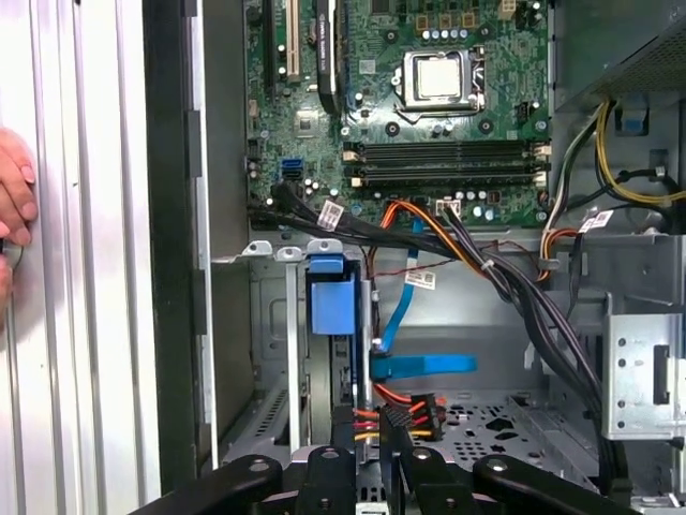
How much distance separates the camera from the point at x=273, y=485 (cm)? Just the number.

10.3

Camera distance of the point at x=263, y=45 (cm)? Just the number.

34.9

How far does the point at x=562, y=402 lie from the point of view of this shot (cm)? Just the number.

33.0

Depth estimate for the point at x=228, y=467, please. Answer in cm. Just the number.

10.7

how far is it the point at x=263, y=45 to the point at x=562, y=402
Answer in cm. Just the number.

37.5

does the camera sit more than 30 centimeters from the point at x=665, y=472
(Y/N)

N

